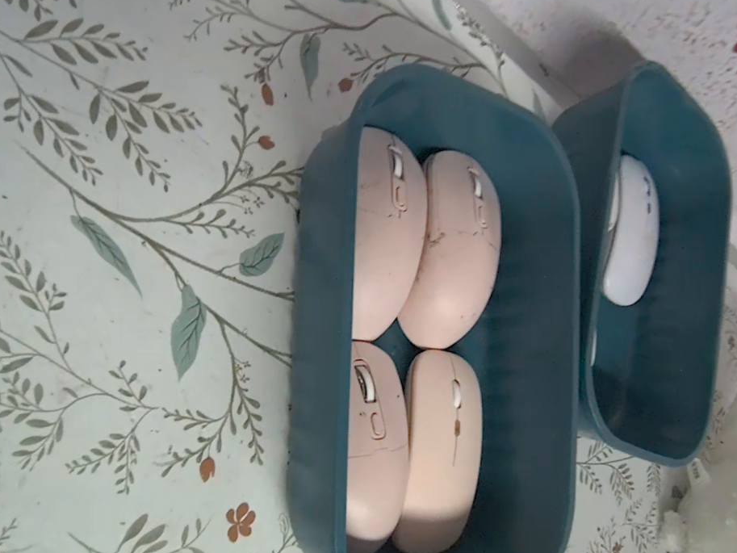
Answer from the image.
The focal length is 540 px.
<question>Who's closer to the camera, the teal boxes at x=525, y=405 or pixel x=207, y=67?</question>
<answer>It looks like pixel x=207, y=67 is nearer.</answer>
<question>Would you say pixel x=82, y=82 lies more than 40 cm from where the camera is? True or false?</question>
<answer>False</answer>
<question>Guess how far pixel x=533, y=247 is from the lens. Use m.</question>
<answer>Close to 0.353 m.</answer>
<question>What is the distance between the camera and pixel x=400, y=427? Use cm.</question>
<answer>I'd say 28.5 cm.</answer>
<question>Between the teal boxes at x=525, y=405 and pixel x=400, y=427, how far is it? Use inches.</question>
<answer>Approximately 3.5 in.</answer>
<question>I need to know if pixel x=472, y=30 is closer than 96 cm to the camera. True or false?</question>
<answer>True</answer>
